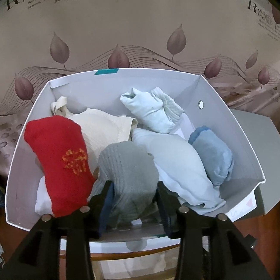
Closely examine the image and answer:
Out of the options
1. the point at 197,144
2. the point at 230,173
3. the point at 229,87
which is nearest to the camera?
the point at 230,173

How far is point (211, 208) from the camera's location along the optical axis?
0.127 m

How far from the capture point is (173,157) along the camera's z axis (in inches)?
6.25

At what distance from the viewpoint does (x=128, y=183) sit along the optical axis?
104 millimetres

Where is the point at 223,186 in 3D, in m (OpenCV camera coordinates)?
(0.145, 0.077, 0.184)

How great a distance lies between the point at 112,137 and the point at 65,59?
0.262 metres

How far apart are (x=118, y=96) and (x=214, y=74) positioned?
0.350 meters

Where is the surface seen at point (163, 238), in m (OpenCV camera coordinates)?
(0.039, 0.150, 0.159)

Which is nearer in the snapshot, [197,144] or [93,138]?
[93,138]

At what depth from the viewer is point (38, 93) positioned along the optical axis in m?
0.304

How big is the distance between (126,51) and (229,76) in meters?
0.370

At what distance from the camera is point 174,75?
0.741 ft

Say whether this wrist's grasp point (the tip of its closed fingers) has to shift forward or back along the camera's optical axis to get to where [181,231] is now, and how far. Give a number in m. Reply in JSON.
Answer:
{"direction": "back", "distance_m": 0.067}

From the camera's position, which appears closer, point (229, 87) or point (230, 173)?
point (230, 173)

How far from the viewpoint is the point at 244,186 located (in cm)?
14.1

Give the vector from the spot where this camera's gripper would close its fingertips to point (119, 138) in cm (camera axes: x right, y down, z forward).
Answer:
(-2.6, -4.4, 7.8)

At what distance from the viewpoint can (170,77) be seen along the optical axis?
0.750 ft

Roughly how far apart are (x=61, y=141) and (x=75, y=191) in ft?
0.153

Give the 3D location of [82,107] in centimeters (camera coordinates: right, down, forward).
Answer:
(-11.6, -6.8, 24.5)

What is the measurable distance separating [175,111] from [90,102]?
16.6 centimetres

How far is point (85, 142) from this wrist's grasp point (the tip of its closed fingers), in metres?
0.078

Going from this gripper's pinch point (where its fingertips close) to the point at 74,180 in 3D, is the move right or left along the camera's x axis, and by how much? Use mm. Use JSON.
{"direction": "left", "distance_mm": 52}

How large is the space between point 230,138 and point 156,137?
0.121 metres

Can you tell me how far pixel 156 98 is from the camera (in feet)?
0.758

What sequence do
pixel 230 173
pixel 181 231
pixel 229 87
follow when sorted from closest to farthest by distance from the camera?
1. pixel 181 231
2. pixel 230 173
3. pixel 229 87

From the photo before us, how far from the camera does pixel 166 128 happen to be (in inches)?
9.75

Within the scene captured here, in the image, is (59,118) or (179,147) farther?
(179,147)
